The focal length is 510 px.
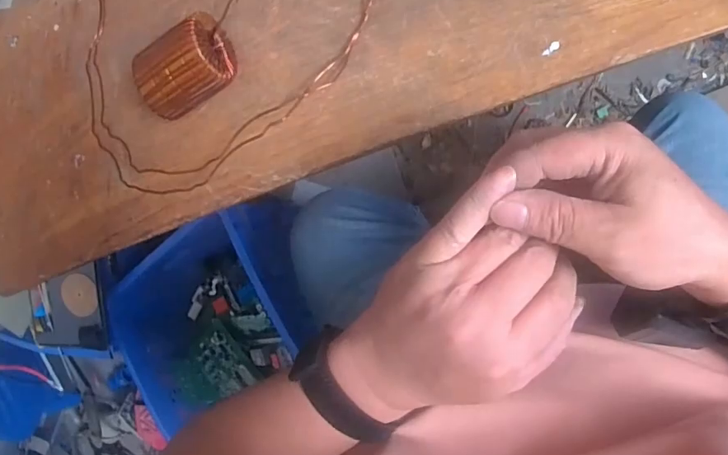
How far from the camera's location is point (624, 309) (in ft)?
0.833

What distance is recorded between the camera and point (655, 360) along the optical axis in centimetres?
25.9

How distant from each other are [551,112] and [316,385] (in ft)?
2.915

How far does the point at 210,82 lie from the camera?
0.342m

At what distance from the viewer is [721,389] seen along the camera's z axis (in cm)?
23.1

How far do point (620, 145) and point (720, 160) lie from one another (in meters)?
0.353

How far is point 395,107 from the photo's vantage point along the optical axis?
342 millimetres

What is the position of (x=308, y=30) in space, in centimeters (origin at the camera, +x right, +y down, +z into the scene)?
(-4.7, -14.0, 35.8)

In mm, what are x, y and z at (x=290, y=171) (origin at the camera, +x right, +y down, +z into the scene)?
(-54, -38, 366)

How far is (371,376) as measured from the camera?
0.827 feet

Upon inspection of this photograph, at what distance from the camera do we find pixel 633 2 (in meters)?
0.286

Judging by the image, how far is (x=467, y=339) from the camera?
208 mm

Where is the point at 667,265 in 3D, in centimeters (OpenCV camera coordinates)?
(12.6, 2.0, 18.9)

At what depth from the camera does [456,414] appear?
281 mm
